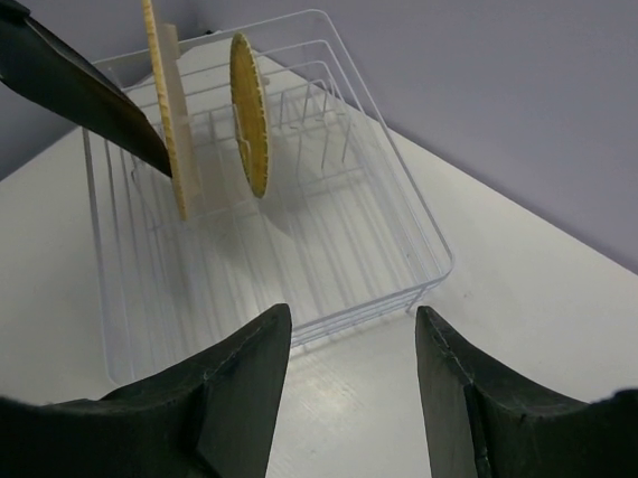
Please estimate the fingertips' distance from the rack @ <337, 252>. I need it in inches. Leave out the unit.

14.8

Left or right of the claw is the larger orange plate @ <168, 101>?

left

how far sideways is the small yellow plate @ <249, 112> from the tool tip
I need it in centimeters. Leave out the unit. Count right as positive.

-12.8

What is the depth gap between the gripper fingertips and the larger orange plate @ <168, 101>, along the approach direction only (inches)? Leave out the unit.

10.0

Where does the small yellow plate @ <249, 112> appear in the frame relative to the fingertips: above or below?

above

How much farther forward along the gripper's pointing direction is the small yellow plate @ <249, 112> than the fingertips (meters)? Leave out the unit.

0.353

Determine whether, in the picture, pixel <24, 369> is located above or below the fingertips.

below

